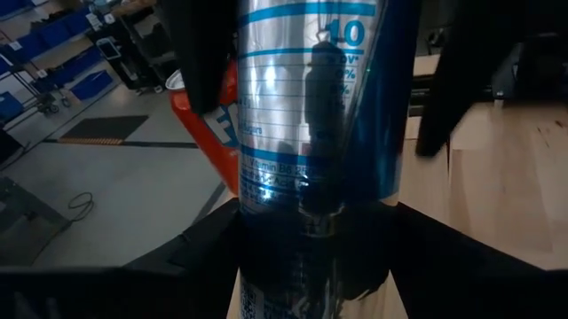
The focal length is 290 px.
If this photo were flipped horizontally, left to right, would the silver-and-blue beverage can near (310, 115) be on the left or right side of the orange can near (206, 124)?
Left
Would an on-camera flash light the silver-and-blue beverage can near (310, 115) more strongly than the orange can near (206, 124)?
Yes
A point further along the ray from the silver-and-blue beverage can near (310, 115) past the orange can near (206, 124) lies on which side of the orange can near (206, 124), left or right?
Left
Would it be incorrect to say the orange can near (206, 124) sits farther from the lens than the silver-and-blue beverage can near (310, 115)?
No
